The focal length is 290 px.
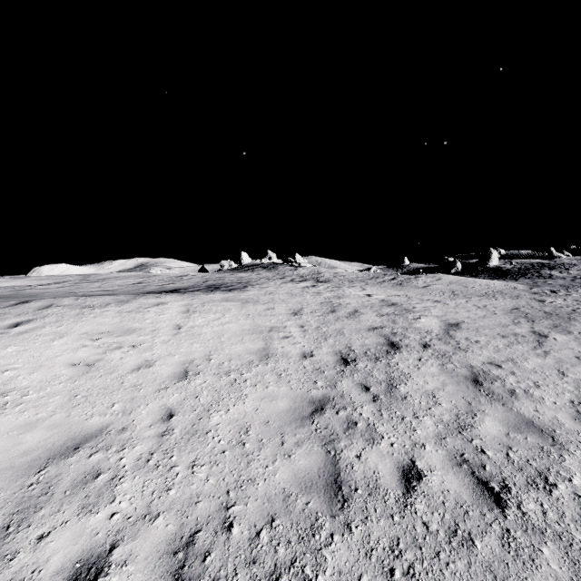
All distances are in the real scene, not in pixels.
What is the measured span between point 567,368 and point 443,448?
18.7 feet

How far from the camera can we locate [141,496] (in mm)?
3859

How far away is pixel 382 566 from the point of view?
123 inches

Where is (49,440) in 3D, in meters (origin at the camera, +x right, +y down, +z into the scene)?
(-3.78, 2.35, 4.55)

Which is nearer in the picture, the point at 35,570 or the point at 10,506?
the point at 35,570

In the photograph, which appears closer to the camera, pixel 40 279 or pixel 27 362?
pixel 27 362

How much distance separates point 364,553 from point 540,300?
20.8 meters

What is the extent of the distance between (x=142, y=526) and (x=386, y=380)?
17.6 feet

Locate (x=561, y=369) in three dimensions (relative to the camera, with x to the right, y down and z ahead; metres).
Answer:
(7.16, 2.10, 7.68)

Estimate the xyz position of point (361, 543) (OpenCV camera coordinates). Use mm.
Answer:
(822, 2915, 3350)

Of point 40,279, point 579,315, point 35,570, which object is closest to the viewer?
point 35,570

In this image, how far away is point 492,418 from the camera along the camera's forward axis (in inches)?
222

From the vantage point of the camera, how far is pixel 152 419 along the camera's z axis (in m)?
5.15

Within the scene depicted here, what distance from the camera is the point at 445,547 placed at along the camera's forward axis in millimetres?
3334

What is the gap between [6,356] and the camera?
257 inches

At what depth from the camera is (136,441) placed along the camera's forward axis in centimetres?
468

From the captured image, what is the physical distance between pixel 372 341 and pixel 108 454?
745 centimetres

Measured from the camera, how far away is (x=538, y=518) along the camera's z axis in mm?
3678

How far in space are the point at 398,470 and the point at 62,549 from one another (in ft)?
14.1

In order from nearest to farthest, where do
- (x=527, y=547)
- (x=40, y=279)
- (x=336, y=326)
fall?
(x=527, y=547) → (x=336, y=326) → (x=40, y=279)

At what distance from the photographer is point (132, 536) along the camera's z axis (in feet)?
11.1

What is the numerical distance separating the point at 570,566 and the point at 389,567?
1.98 meters

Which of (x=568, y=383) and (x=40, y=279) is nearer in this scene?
(x=568, y=383)
